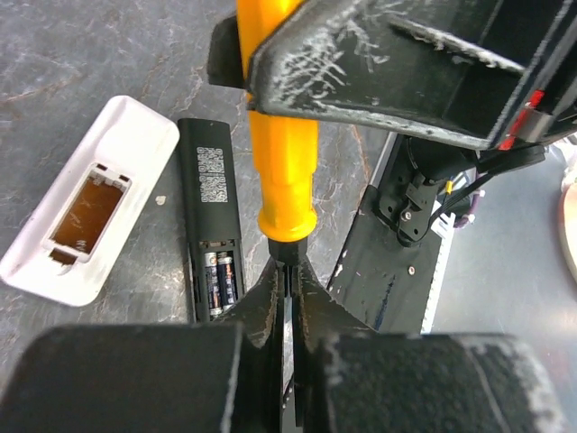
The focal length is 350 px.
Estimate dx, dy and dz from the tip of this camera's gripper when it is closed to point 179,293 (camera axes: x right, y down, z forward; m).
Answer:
(-0.074, 0.031, 0.086)

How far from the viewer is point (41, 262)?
0.182 m

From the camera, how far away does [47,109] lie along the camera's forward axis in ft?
0.714

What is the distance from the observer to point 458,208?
419 millimetres

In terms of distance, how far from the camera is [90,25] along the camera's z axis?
24.3 cm

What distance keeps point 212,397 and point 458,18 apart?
0.334ft

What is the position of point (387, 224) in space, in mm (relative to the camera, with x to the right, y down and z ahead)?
(93, 7, 352)

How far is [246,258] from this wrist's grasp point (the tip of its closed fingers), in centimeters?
12.3

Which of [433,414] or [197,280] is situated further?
[197,280]

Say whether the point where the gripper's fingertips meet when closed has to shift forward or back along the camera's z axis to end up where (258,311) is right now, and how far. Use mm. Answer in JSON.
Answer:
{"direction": "back", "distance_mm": 61}

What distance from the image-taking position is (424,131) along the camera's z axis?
0.099m

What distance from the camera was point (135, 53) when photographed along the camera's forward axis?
256 mm

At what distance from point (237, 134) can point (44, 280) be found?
0.167 m

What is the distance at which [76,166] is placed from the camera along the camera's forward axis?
0.204 metres

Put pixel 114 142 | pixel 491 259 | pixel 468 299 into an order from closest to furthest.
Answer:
pixel 114 142, pixel 468 299, pixel 491 259

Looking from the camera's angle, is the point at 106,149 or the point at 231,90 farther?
the point at 231,90

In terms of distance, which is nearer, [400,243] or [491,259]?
[400,243]

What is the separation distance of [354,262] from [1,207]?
0.256 m

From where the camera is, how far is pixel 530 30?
0.095 metres

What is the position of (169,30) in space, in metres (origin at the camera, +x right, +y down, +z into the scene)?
(-0.098, -0.147, 0.275)

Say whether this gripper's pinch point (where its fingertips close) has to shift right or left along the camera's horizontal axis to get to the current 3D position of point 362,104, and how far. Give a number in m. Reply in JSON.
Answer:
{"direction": "right", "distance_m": 0.019}

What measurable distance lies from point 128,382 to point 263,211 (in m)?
0.079

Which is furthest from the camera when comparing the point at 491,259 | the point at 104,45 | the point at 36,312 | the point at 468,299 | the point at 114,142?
the point at 491,259

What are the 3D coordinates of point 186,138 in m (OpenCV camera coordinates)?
(-0.076, -0.056, 0.248)

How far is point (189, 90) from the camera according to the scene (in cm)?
27.3

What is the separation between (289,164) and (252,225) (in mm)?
191

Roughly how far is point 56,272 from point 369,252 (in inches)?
9.65
